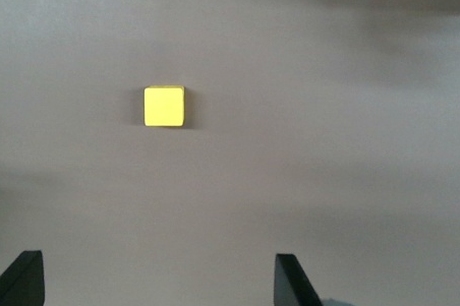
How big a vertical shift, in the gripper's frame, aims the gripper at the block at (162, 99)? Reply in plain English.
For the arm to point straight at the block at (162, 99), its up/down shift in the gripper's own frame is 47 mm up.
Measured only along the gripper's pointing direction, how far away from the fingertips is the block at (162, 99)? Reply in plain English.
Only counting the approach direction, the block at (162, 99) is forward of the fingertip plane by 348 mm.
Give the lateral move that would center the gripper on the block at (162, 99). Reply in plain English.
The off-center distance of the block at (162, 99) from the gripper centerline is 20 mm left.
